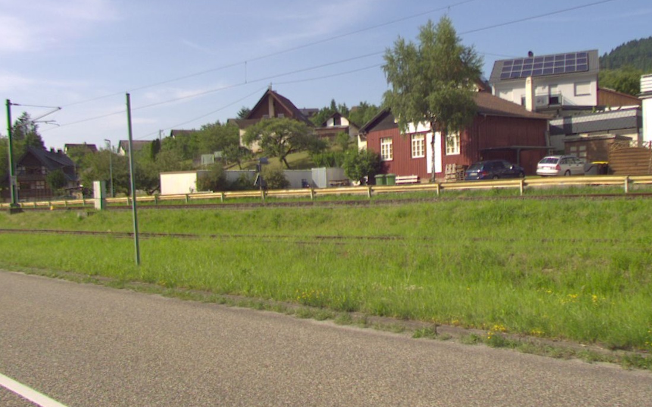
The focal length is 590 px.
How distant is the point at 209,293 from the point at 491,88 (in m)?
53.4

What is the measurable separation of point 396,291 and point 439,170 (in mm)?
37852

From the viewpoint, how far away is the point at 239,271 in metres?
11.9

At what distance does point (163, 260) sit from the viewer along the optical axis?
14408 mm

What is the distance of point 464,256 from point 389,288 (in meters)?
2.13

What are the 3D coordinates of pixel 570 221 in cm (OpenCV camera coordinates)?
(590, 43, 1412)

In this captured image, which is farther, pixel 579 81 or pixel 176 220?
pixel 579 81

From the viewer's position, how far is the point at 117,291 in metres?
11.2

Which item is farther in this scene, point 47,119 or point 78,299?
point 47,119

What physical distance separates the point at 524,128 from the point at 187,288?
131ft

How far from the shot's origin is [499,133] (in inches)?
1720

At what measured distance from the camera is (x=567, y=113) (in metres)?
55.6

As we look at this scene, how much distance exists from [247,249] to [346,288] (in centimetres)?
581

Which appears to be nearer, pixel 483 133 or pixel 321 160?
pixel 483 133

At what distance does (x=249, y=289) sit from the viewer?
30.8 ft

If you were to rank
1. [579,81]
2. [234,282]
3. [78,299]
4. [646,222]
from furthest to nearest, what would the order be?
[579,81]
[646,222]
[78,299]
[234,282]

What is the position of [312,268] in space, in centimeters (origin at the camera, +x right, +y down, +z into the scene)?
(-26, 122, 1156)

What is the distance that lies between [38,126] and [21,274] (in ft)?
106

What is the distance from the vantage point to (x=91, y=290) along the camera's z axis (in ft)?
38.2

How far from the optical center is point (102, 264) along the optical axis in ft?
46.1

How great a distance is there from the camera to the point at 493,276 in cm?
908

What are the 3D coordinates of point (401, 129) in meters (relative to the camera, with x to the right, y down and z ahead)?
(6.25, -5.95, 48.71)

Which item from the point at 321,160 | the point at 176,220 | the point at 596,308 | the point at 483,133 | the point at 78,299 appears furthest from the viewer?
the point at 321,160
